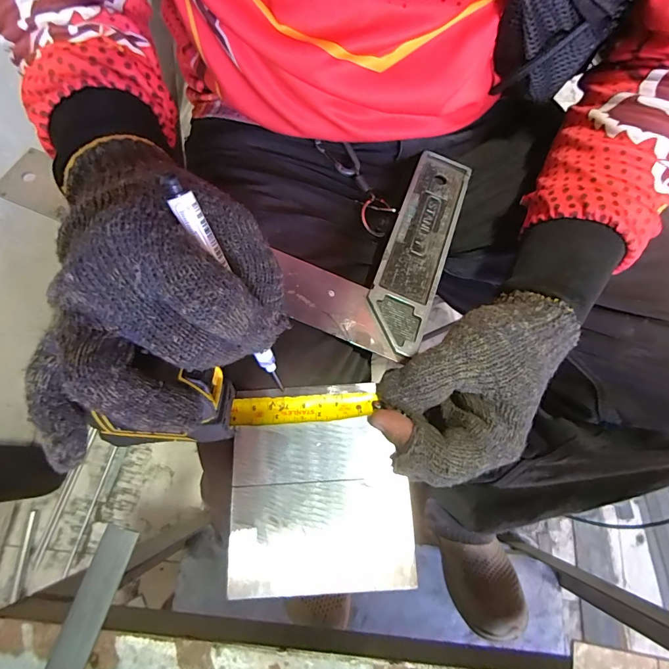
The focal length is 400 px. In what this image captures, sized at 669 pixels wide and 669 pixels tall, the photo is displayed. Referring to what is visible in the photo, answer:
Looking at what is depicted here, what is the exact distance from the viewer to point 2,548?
0.768 metres

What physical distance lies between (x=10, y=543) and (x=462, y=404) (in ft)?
3.136

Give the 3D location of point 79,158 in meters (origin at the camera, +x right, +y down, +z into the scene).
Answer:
(-0.133, -0.092, 0.207)

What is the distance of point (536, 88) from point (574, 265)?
5.59 inches

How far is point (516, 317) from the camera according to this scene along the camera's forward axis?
0.233m

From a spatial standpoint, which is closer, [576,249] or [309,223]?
[576,249]

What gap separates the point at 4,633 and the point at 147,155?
330 millimetres

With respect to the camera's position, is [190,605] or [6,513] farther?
[6,513]

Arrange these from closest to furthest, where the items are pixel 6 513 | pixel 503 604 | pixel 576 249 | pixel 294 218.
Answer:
pixel 576 249
pixel 294 218
pixel 503 604
pixel 6 513

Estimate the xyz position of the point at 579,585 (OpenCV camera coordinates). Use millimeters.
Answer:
(364, 372, 587)

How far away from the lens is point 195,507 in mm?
782

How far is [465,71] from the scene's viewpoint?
0.270 m

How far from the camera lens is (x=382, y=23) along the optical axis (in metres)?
0.247

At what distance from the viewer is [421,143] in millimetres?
327

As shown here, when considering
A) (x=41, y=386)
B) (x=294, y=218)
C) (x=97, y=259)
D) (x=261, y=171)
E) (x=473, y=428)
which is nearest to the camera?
(x=97, y=259)

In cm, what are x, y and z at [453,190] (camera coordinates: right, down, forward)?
(10.0, -12.1, 33.3)

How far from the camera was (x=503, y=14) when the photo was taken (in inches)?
9.84

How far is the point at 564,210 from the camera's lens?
265mm

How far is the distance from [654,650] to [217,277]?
102.5 centimetres

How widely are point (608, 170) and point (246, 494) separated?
30.7cm

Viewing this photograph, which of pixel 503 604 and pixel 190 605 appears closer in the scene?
pixel 503 604

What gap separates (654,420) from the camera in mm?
322
